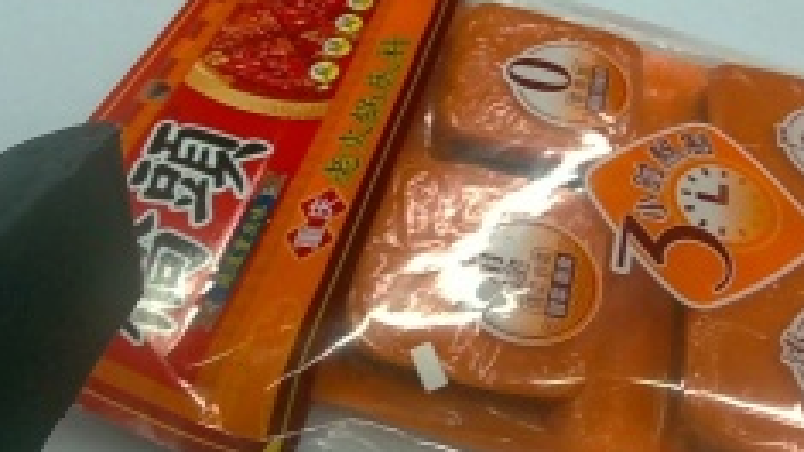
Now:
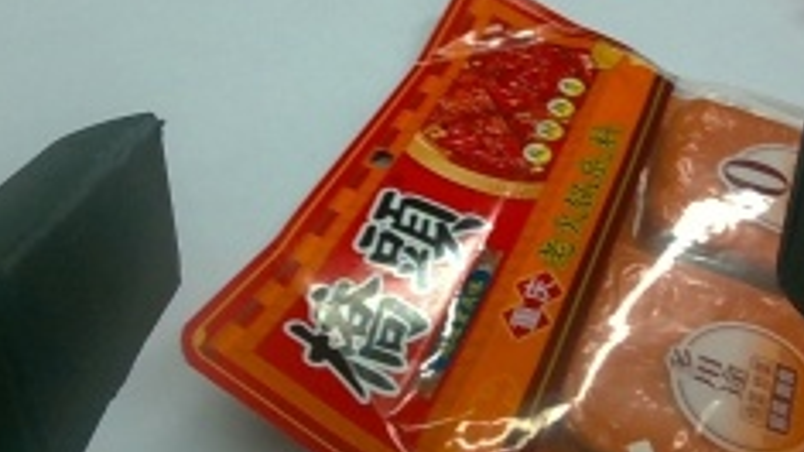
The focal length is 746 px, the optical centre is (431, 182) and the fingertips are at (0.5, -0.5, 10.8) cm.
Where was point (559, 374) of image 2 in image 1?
[341, 290]
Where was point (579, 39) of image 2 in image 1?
out of view
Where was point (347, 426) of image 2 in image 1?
[118, 371]
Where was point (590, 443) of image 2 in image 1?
[377, 355]
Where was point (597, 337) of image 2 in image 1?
[382, 248]
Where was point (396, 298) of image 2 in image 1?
[173, 233]
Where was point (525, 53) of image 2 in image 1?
out of view
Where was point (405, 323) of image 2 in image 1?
[183, 258]
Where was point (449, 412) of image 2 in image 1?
[230, 342]
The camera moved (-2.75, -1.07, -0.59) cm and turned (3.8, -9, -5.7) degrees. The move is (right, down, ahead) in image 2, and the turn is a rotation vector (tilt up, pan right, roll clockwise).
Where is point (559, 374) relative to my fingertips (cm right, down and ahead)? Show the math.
In image 1: (341, 290)
Lens distortion: small
Without the rotation = (341, 290) rotated by (-3.8, 9, 5.7) degrees = (445, 336)
Disparity in x = 445 − 559 = -114 px
Pixels from centre = 445 − 431 = 14 px
Depth = (focal length × move right − pixels from centre × move ahead) / disparity = (746 × (-2.75) − 14 × (-0.59)) / (-114) = (-2051.5 − (-8.26)) / (-114) = -2043.24 / (-114) = 17.9 cm
Right of the camera = (x − centre x) × depth / focal length = (559 − 431) × 17.9 / 746 = 3.1 cm
Down from the camera = (y − centre y) × depth / focal length = (374 − 182) × 17.9 / 746 = 4.6 cm
Offset = (right, down, depth) − fingertips = (3.1, 4.6, 17.9) − (0.5, -0.5, 10.8) = (2.6, 5.1, 7.1) cm
If I closed now, would that point be between the fingertips? no
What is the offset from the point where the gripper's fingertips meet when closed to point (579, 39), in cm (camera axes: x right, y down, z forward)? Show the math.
In image 1: out of view, so can't triangulate
Depth ≈ 27.5 cm
Right of the camera = (x − centre x) × depth / focal length = (579 − 431) × 27.5 / 746 = 5.5 cm
Down from the camera = (y − centre y) × depth / focal length = (39 − 182) × 27.5 / 746 = -5.3 cm
Offset = (right, down, depth) − fingertips = (5.5, -5.3, 27.5) − (0.5, -0.5, 10.8) = (5.0, -4.8, 16.7) cm
If I closed now, would that point be between the fingertips? no
